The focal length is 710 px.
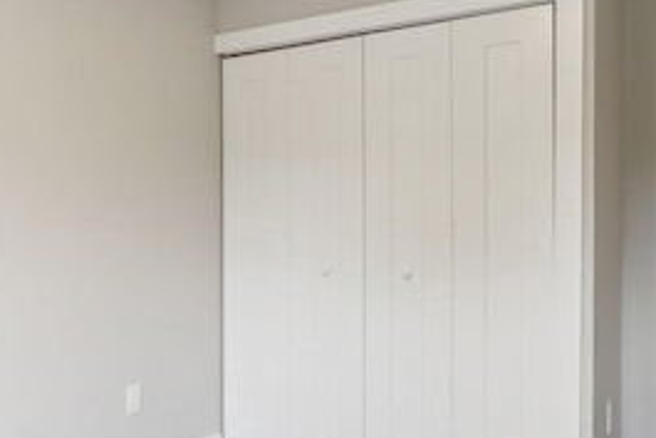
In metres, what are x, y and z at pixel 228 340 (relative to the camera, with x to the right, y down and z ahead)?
(-0.51, 0.60, 3.49)

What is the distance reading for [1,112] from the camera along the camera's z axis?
233 centimetres

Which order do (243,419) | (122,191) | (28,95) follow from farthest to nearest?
1. (243,419)
2. (122,191)
3. (28,95)

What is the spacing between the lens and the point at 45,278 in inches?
98.8

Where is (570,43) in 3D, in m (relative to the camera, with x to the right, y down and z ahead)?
(0.82, -0.62, 2.76)

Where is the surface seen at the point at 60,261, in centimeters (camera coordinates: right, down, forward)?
(-103, 16, 257)

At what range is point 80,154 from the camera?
2.67m

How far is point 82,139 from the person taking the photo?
106 inches

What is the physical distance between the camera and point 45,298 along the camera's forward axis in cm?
251

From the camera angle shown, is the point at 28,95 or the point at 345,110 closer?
the point at 28,95

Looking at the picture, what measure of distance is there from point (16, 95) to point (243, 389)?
1808mm

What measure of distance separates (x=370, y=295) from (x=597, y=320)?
2.81ft

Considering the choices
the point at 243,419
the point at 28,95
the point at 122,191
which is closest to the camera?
the point at 28,95

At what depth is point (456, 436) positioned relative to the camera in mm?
2992

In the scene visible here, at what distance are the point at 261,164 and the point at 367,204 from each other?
0.57 meters

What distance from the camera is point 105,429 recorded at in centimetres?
279

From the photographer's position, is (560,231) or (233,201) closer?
(560,231)

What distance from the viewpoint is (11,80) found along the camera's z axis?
237 centimetres

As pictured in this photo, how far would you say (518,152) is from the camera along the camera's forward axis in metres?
2.86

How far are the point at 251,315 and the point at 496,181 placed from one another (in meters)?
1.28

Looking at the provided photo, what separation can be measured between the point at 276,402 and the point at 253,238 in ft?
2.57

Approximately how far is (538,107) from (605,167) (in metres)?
0.34

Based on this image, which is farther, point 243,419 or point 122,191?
point 243,419
